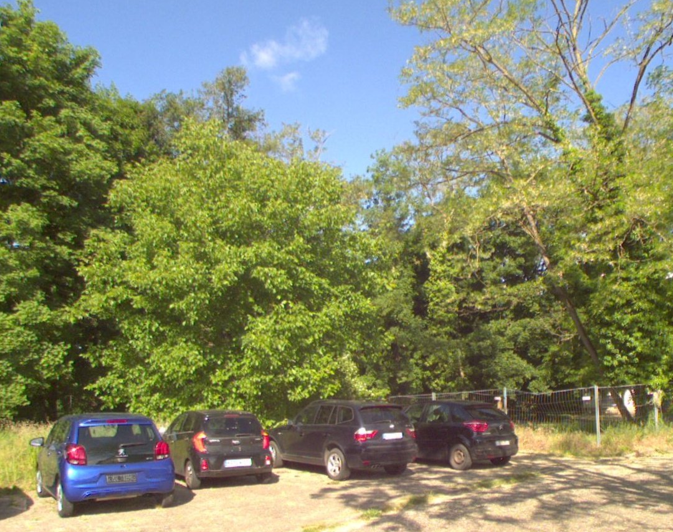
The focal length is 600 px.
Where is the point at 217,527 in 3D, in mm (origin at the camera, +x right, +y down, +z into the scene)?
(-1565, 3354, 7543)

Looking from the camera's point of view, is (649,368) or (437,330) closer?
(649,368)

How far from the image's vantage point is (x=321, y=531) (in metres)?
7.22

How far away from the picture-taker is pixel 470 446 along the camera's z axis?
43.5ft

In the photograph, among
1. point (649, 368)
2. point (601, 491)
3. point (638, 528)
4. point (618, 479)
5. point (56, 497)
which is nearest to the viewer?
point (638, 528)

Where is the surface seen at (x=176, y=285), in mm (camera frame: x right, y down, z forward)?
(-4694, 644, 18643)

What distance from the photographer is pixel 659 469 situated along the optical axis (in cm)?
1227

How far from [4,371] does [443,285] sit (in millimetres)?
26200

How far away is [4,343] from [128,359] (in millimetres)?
3750

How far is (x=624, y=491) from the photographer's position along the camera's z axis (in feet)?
31.2

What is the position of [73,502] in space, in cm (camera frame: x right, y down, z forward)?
(-368, 325, 823)

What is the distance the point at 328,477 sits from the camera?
12.4m

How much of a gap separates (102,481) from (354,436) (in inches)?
203

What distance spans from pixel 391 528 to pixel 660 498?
15.2 feet

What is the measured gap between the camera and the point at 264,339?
18.0 meters

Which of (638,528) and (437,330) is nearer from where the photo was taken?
(638,528)

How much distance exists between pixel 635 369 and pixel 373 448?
464 inches

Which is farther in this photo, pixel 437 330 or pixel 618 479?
pixel 437 330

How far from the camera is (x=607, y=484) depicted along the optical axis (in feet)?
33.8

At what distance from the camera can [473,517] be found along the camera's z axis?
24.7 feet

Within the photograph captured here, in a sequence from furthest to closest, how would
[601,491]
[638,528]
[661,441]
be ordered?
1. [661,441]
2. [601,491]
3. [638,528]

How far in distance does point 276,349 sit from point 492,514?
1271 cm

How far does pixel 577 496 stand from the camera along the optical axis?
9088 mm
